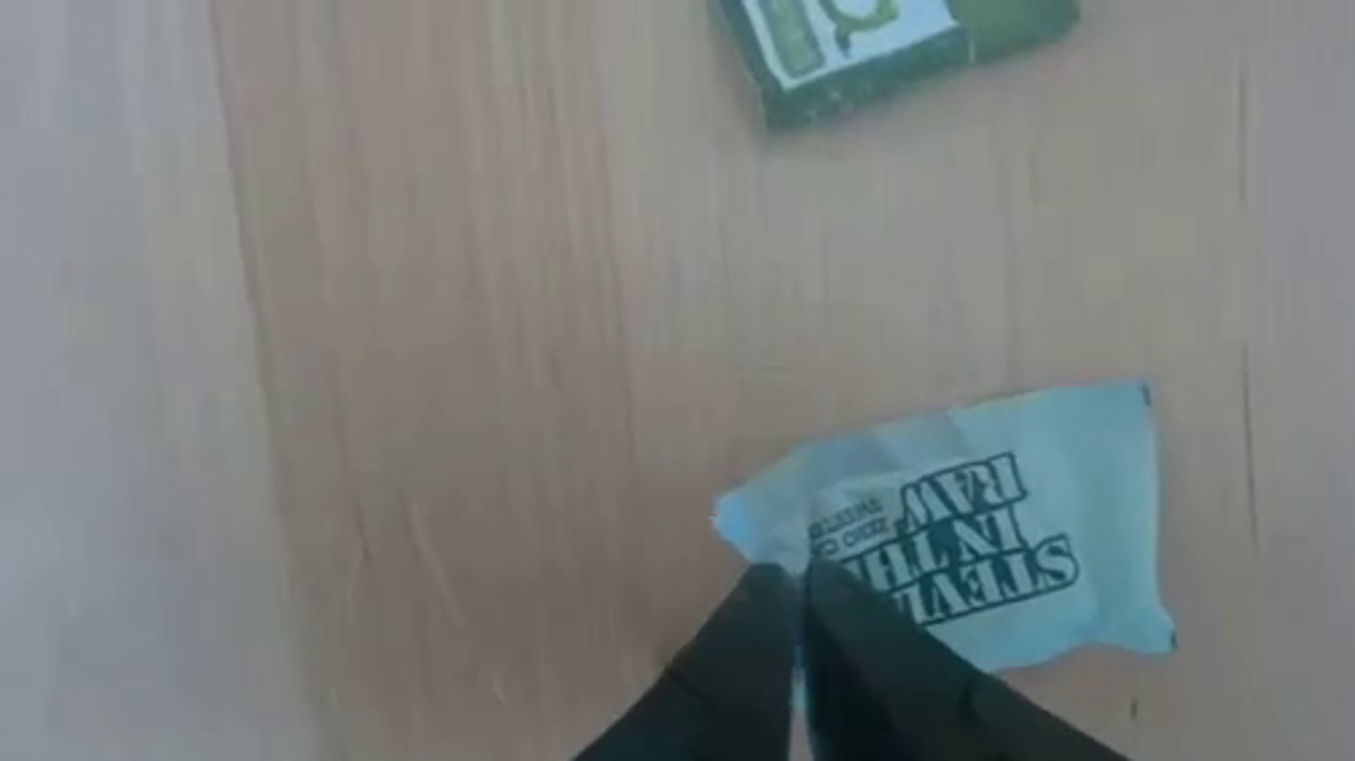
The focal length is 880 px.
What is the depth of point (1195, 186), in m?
0.098
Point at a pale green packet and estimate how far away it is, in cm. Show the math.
Location: (979, 506)
Edges: (749, 560), (1158, 515)
Size in the image = √((1158 − 749)² + (560 − 515)²) = 411 px
Physical size ≈ 4.8 cm
Depth = focal length × physical size / size in the image = 880 × 4.8 / 411 = 10.3 cm
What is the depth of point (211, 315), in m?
0.101
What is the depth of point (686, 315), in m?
0.100
